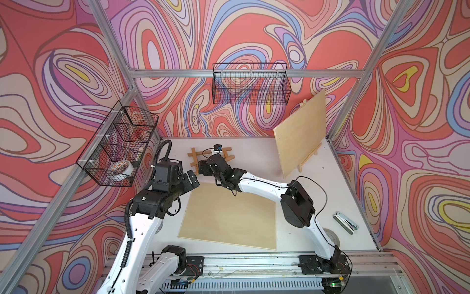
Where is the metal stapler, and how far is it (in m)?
(346, 222), 0.841 m
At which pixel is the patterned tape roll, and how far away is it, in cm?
(126, 167), 72.8 cm
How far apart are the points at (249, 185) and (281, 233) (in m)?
0.366
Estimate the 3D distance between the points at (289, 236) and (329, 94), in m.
0.805
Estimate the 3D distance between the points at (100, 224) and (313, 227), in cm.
82.5
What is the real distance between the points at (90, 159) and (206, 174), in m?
0.425
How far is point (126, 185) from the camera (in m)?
0.701
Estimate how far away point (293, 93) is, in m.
1.021
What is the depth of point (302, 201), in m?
0.576
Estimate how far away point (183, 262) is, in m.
0.665
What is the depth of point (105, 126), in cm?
74.6
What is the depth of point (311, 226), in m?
0.574
